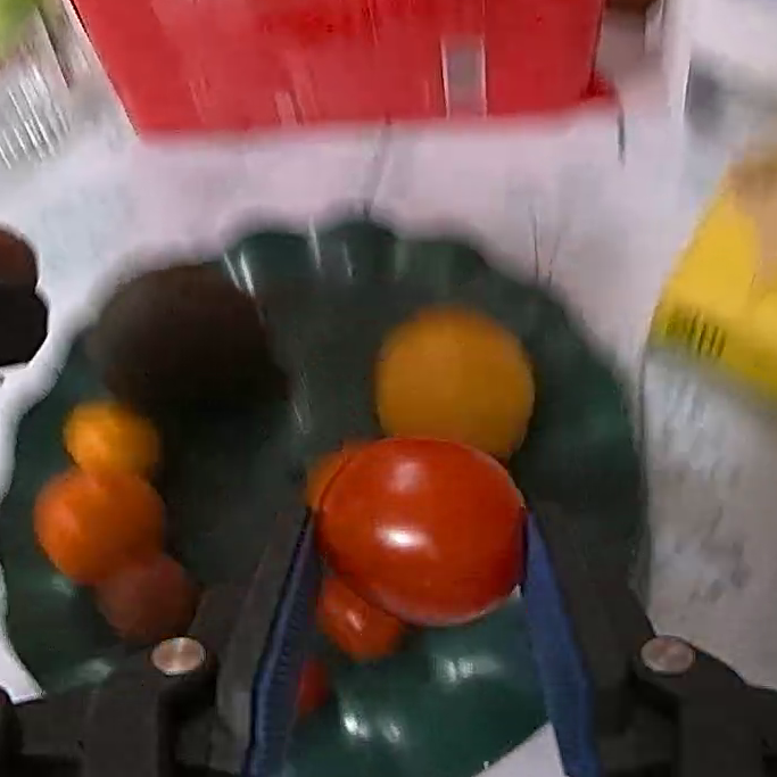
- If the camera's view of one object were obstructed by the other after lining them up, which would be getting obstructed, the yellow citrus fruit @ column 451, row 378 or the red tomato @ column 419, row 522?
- The yellow citrus fruit
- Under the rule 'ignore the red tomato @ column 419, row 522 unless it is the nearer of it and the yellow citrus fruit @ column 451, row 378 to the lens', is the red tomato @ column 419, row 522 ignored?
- No
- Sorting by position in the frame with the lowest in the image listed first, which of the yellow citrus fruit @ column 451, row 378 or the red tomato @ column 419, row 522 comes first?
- The red tomato
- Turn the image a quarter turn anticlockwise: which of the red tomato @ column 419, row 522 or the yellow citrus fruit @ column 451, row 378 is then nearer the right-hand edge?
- The red tomato
